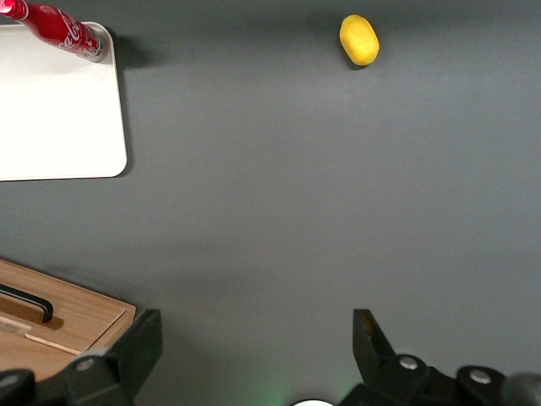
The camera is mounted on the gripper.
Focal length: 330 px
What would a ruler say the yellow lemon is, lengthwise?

8.3 centimetres

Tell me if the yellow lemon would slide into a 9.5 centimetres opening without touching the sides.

yes

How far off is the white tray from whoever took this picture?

59.7 centimetres

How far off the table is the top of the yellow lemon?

4.8 centimetres

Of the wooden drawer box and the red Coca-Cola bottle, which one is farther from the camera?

the wooden drawer box

